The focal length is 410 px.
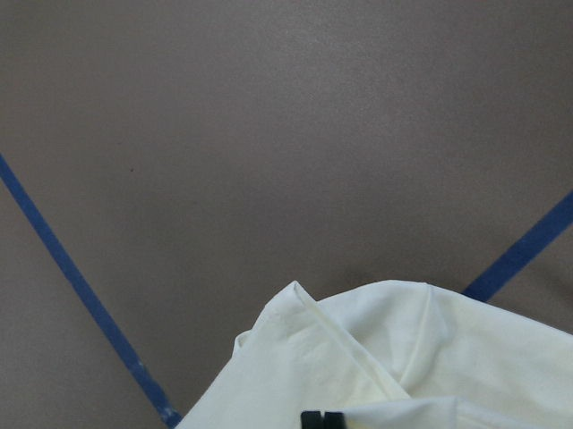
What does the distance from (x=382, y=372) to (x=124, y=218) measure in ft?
0.576

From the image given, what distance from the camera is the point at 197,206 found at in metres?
0.243

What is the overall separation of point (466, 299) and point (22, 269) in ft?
0.893

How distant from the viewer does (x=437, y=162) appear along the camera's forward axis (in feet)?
0.671

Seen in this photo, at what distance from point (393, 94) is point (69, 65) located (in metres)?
0.224

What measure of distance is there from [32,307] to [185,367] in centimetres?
11.9

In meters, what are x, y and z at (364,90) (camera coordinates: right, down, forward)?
(0.041, -0.066, 0.222)

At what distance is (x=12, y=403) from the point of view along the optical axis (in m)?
0.262

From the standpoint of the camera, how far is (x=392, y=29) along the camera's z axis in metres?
0.222

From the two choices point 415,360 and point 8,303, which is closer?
point 415,360

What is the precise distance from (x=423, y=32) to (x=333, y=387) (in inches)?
7.18

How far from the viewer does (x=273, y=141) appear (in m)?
0.234

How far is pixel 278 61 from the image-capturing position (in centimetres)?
24.0

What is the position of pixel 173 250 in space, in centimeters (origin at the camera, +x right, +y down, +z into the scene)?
(-6.7, 2.2, 24.3)

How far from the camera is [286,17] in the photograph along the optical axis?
24.3cm

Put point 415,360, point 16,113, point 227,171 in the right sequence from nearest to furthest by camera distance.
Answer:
1. point 415,360
2. point 227,171
3. point 16,113

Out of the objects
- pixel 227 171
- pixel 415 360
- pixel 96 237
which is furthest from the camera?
pixel 96 237

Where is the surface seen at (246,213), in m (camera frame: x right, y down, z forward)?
(-0.023, 0.000, 0.232)

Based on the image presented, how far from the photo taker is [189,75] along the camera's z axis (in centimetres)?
25.8

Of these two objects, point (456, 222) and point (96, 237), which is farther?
point (96, 237)

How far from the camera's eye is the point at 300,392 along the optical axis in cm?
18.6

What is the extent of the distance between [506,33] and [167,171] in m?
0.198

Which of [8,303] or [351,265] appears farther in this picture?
[8,303]
